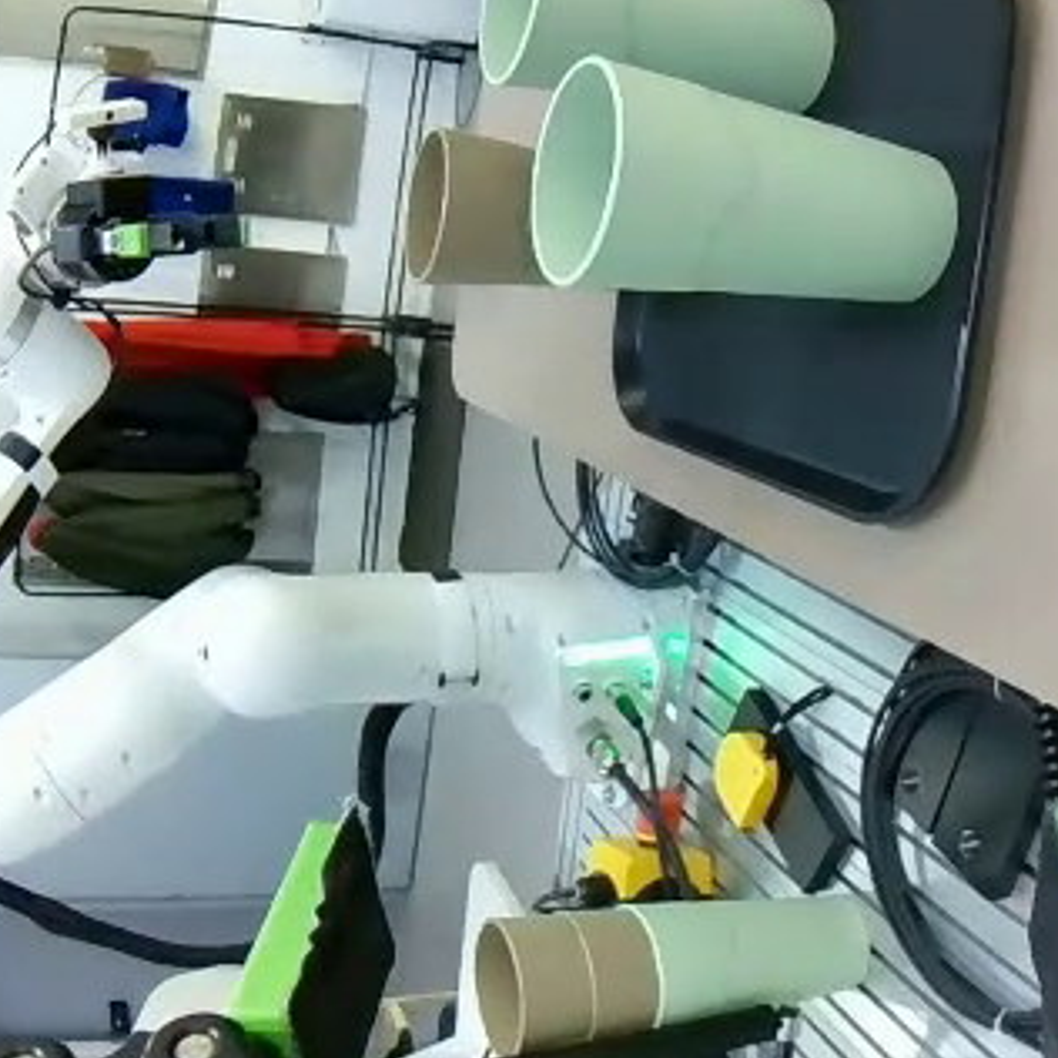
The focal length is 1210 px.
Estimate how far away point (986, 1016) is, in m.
0.647
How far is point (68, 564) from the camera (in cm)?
389.6
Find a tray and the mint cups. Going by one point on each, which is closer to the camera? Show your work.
Tray: at (945, 35), depth: about 49.0 cm
Mint cups: at (744, 185), depth: about 43.2 cm
Comparison: 43.2 < 49.0
Closer to the camera: mint cups
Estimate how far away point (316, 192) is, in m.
4.136
